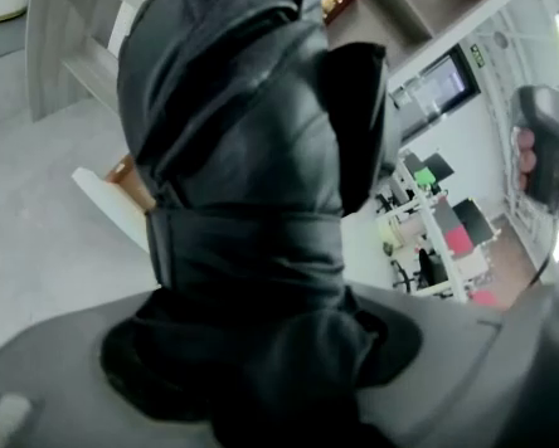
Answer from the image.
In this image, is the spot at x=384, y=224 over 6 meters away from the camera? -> Nope.
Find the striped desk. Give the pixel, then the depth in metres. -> I can't find the striped desk in this picture.
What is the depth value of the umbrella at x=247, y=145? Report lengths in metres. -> 0.053 meters.
